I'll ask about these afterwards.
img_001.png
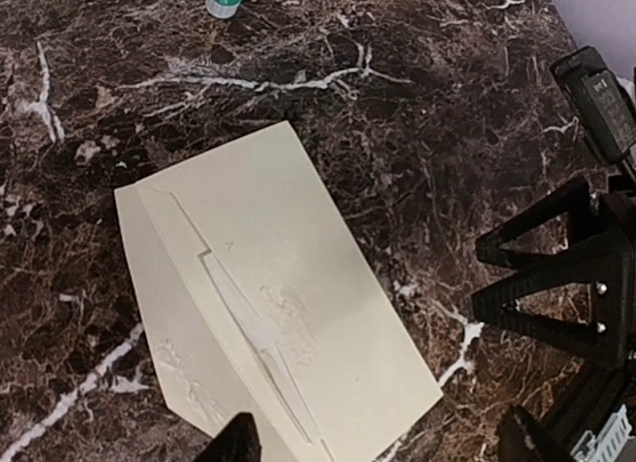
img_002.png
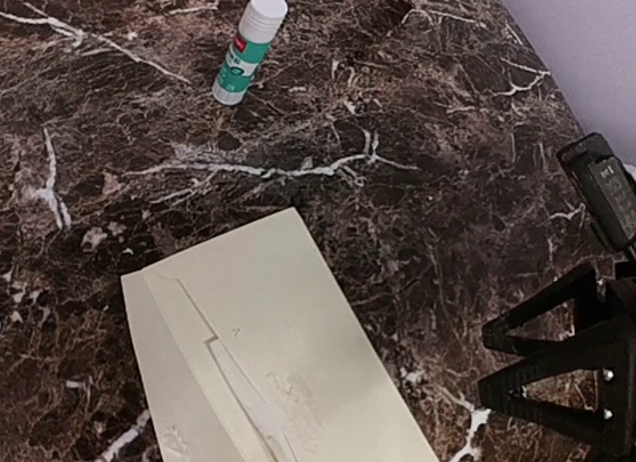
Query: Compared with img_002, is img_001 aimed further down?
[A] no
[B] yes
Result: [B] yes
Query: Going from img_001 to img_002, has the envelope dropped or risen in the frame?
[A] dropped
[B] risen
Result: [A] dropped
